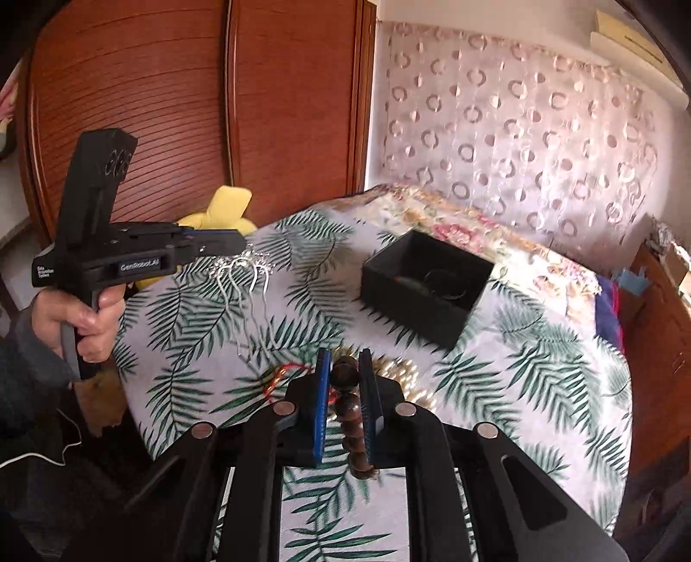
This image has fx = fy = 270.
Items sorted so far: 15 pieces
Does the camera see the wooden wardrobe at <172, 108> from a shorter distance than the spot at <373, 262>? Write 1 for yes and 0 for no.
0
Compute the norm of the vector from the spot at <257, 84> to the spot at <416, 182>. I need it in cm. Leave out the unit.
169.3
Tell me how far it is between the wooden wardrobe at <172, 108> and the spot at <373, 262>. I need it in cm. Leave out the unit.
83.5
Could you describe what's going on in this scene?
A person is using hand-held grippers over a surface covered with a leaf-patterned cloth, with a beaded strand in the nearest jaws and silvery strands hanging from the other gripper. An open box and some more jewellery lie on the cloth. Behind are large wooden doors and a patterned curtain.
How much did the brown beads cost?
I can't tell their price from the photo.
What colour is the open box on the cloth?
The open box is black.
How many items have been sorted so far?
15 pieces
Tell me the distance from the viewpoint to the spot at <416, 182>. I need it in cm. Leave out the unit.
210.6
